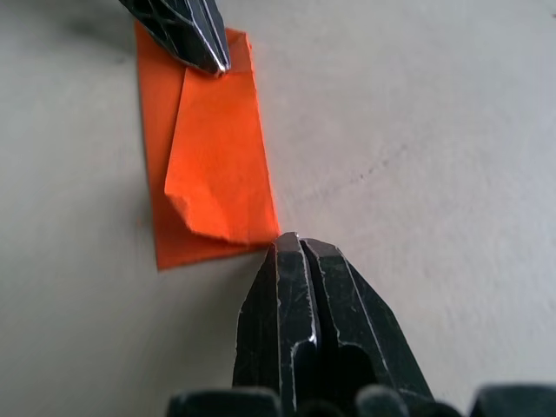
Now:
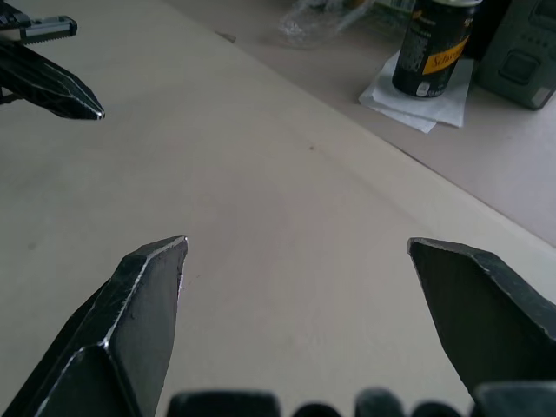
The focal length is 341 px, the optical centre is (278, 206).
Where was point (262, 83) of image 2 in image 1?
out of view
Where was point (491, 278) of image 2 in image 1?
on the gripper
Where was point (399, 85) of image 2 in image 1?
out of view
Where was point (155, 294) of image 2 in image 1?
on the gripper
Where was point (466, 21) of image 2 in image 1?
out of view
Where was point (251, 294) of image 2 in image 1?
[480, 207]
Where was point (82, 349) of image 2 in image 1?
on the gripper
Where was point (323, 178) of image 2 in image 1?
out of view
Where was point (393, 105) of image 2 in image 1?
out of view
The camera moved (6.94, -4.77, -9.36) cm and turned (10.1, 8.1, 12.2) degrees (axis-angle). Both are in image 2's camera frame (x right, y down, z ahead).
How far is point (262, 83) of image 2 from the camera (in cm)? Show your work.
Same point in image 1: out of view, so can't triangulate
Estimated depth ≈ 37.4 cm
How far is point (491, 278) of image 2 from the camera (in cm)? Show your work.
Same point in image 1: it moves with the camera, so can't triangulate
Estimated depth ≈ 6.9 cm
